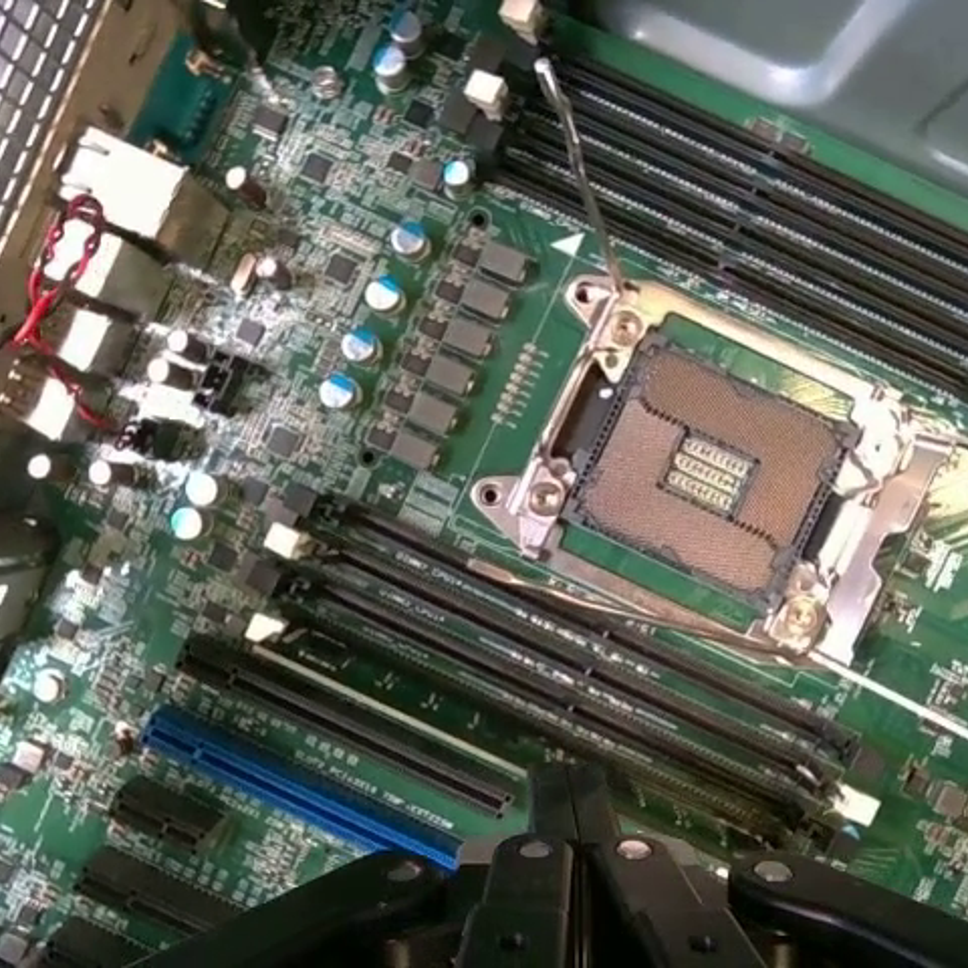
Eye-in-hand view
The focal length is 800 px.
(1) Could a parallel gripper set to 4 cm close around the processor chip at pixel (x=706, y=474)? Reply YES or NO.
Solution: NO
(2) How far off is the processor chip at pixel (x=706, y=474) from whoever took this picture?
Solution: 7.9 in
